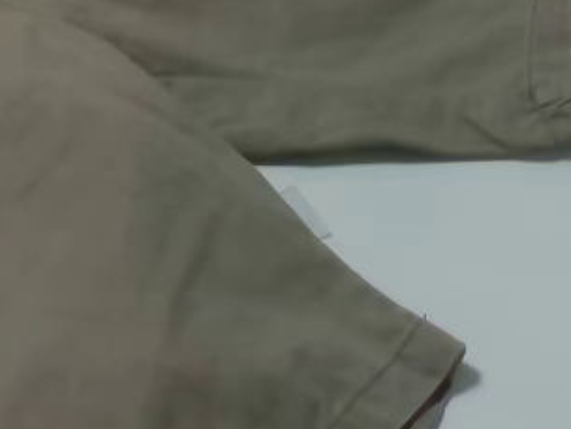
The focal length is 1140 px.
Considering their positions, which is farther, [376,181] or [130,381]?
[376,181]

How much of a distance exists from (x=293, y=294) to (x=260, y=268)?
0.059 feet

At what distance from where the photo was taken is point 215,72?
0.533 m

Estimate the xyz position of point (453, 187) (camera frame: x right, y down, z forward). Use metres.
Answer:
(0.073, -0.012, 0.494)

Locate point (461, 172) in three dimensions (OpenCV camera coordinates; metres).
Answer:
(0.077, -0.019, 0.500)

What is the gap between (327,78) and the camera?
0.534 metres

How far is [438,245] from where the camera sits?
47.3 cm

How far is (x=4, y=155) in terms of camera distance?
0.494 m

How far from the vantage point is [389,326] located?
0.445m

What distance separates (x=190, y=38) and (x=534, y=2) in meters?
0.175

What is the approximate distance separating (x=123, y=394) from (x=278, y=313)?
6.7cm

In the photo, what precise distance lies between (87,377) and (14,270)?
0.194 feet

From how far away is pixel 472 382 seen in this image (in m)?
0.433

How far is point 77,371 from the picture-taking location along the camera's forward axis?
42.8 centimetres

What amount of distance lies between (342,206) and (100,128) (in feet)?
0.361

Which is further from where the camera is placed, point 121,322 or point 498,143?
point 498,143

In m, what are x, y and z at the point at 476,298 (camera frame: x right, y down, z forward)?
(0.077, 0.034, 0.457)

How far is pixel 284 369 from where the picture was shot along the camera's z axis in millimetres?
431

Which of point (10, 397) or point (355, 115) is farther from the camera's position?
point (355, 115)

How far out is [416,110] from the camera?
1.717 feet

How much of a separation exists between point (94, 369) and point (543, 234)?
0.192 metres
